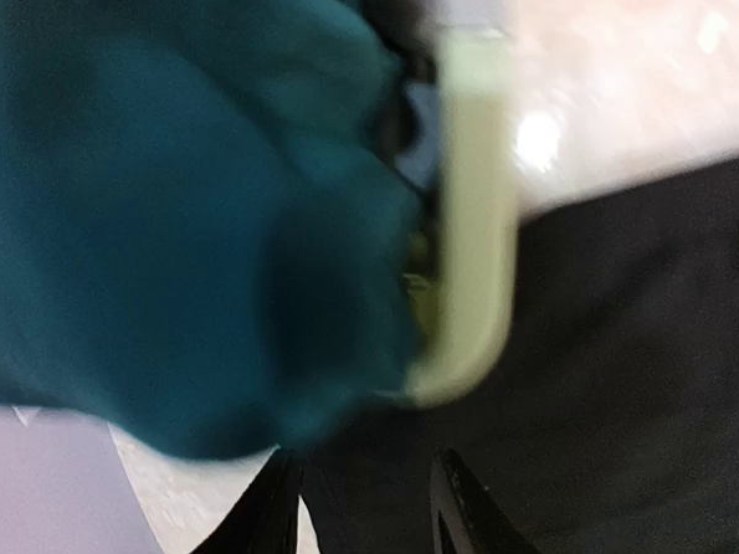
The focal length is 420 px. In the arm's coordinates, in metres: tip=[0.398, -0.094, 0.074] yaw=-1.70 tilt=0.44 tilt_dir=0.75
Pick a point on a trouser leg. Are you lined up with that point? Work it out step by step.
Trouser leg: at (641, 369)
Spot straight below the gripper: (429, 356)
Offset right in the picture ≈ 0.086 m
Offset up in the picture ≈ 0.001 m
Picture right, in the arm's axes = (cos(yaw), sin(yaw)) = (cos(-1.70), sin(-1.70)) = (-0.129, -0.992)
Picture up, in the arm's axes = (-sin(yaw), cos(yaw)) = (0.992, -0.129)
Move = offset right × picture right + offset up × picture up = 0.086 × (-0.129, -0.992) + 0.001 × (0.992, -0.129) = (-0.010, -0.085) m
Goal = tip + move = (0.398, -0.094) + (-0.010, -0.085) = (0.388, -0.179) m
Distance to move = √((-0.010)² + (-0.085)²) = 0.086 m
Lined up (within 0.02 m)? 0.086 ≥ 0.02, so no
